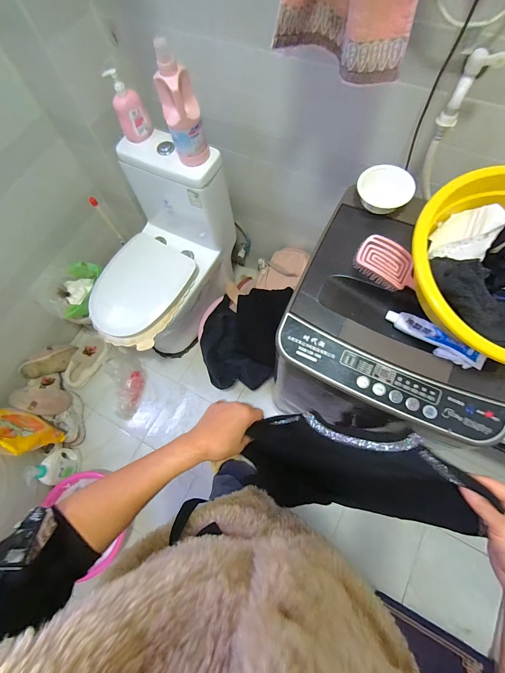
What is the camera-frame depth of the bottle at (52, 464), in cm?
120.1
